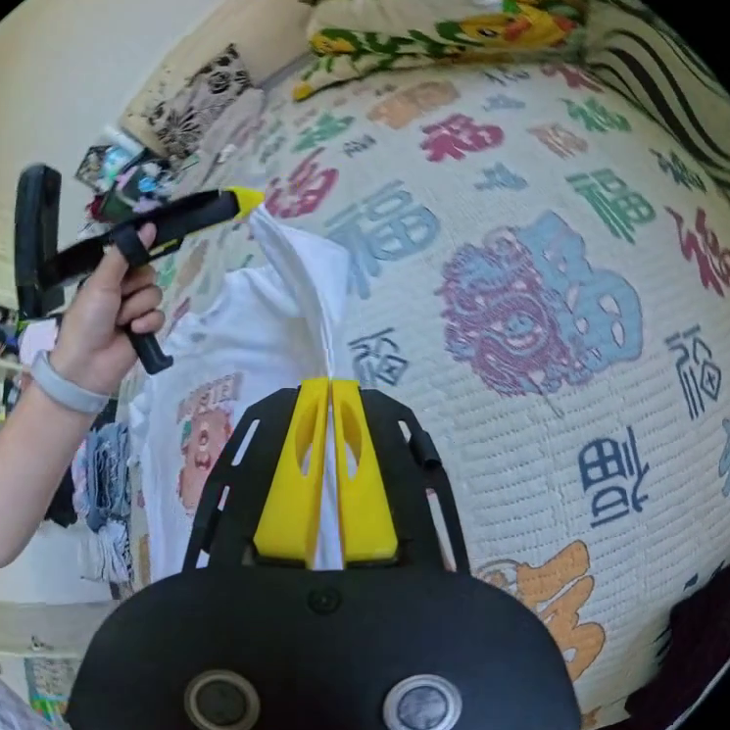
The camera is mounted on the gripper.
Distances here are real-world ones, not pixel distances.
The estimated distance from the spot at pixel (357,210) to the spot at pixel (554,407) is 0.290m.
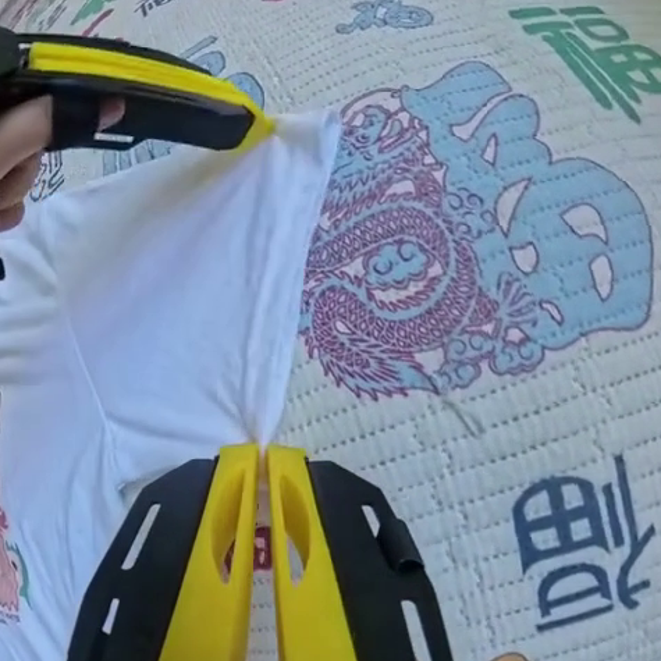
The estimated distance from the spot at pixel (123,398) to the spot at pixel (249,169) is 0.135m.
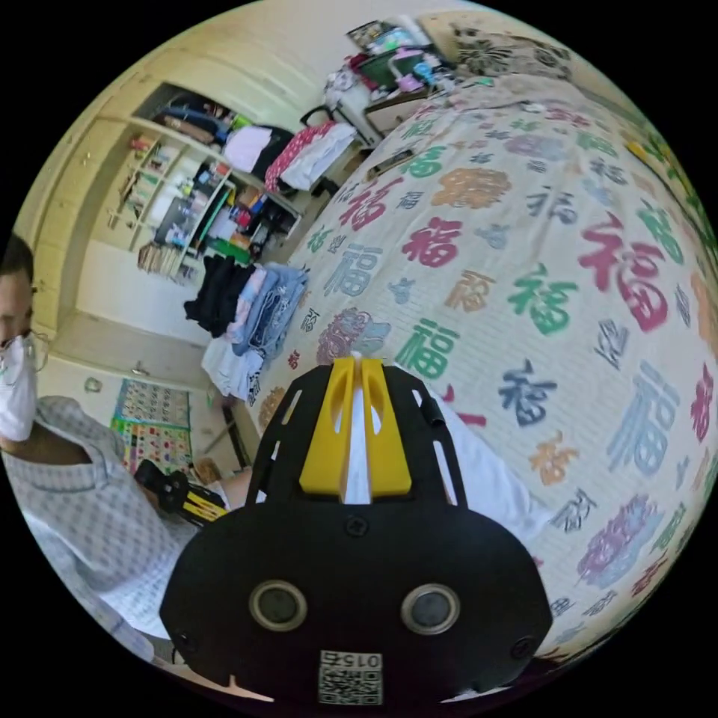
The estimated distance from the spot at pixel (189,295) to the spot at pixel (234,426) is 1.499m.
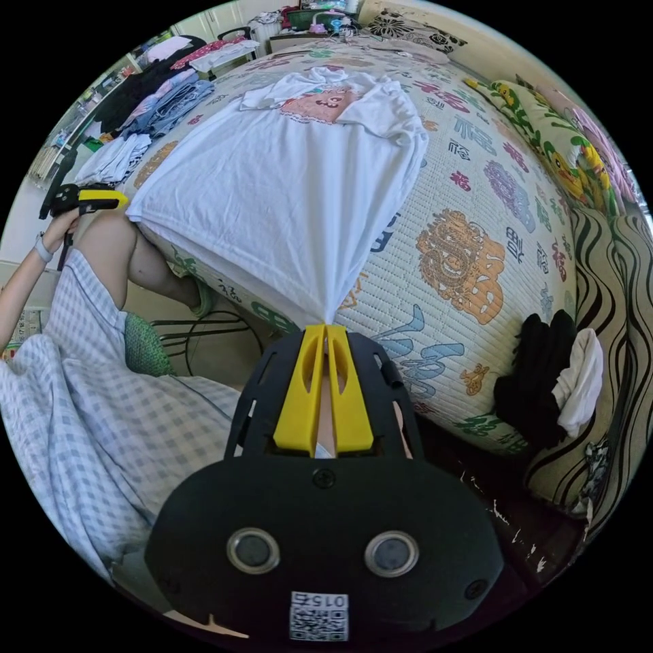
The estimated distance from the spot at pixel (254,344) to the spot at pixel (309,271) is 0.566m.
